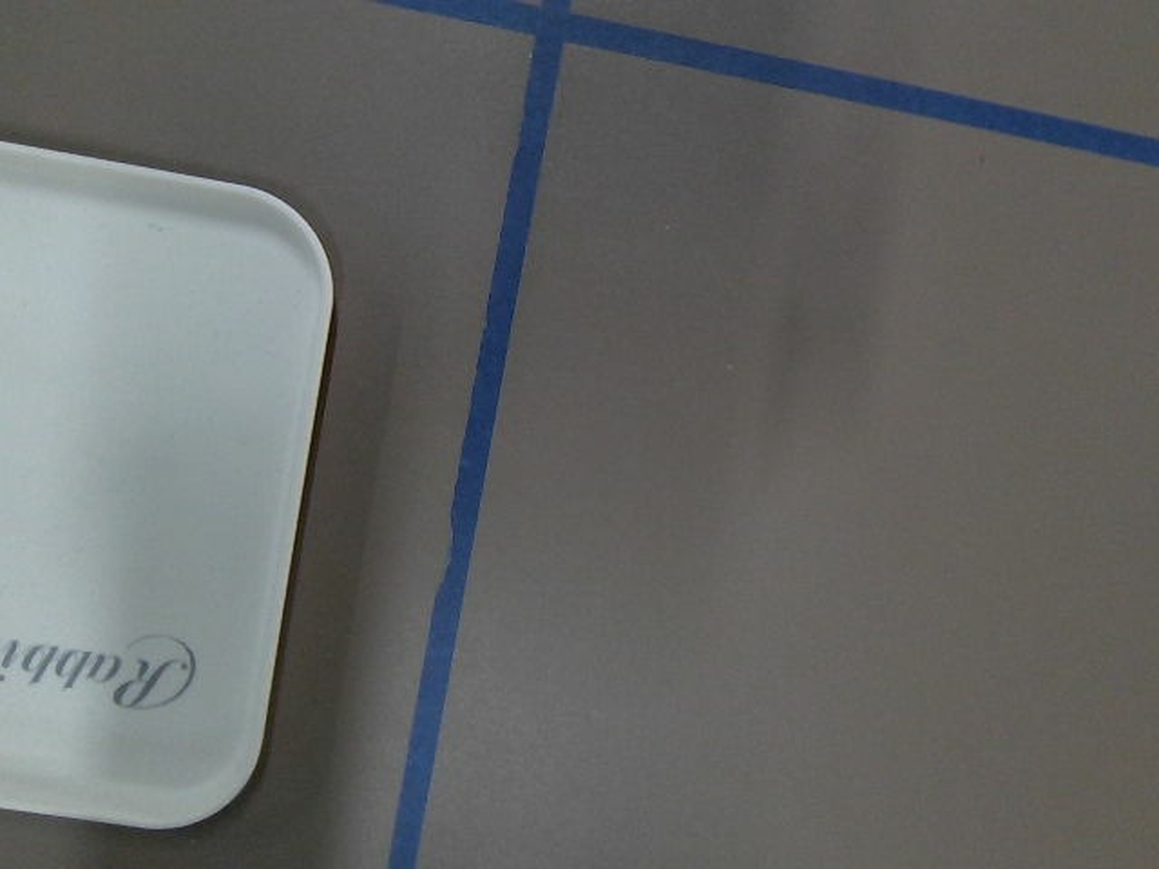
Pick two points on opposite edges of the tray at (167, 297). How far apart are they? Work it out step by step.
Physical span: about 22.8 cm
Edges: (165, 172), (165, 826)
Apparent span = 826 - 172 = 654 px
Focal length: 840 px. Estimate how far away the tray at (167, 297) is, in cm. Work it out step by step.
Depth = focal length * physical span / apparent span = 840 * 22.8 / 654 = 29.3 cm
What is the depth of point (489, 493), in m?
0.302
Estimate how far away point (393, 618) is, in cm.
30.3
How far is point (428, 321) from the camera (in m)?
0.298
